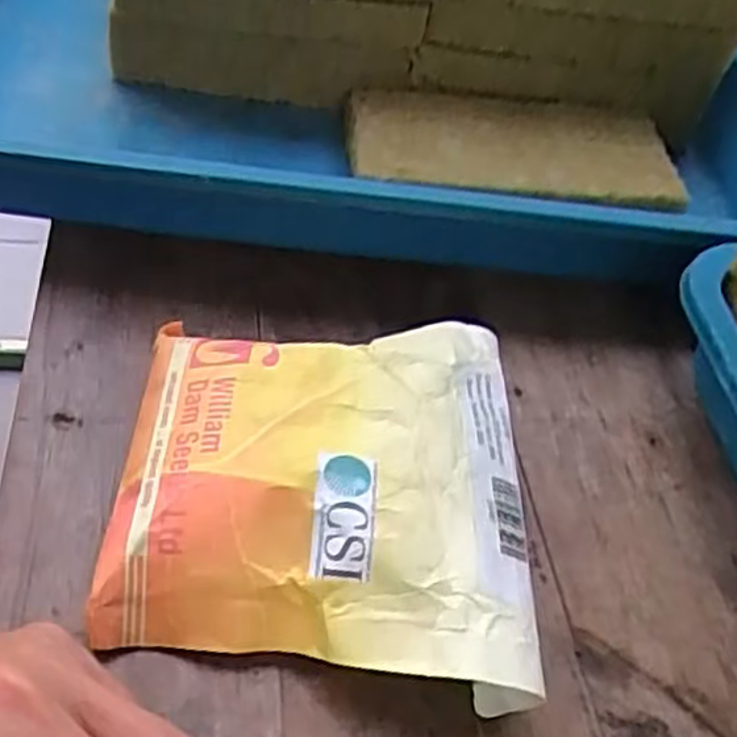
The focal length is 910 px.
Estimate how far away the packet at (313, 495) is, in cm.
28.1
